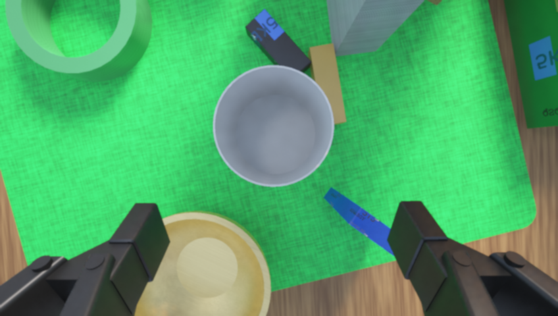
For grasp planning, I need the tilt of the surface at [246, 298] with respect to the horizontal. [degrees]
42°

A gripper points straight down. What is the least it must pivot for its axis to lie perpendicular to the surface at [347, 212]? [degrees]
90°

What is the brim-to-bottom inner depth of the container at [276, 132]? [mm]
68 mm

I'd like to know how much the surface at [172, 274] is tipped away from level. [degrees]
30°

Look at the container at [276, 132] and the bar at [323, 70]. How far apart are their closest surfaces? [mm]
4 mm

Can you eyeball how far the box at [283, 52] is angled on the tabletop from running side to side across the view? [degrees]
48°

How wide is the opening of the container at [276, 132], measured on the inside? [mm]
68 mm

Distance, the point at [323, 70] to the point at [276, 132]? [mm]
63 mm

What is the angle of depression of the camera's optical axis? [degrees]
89°

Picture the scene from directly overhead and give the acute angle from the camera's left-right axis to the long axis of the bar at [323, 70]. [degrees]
80°

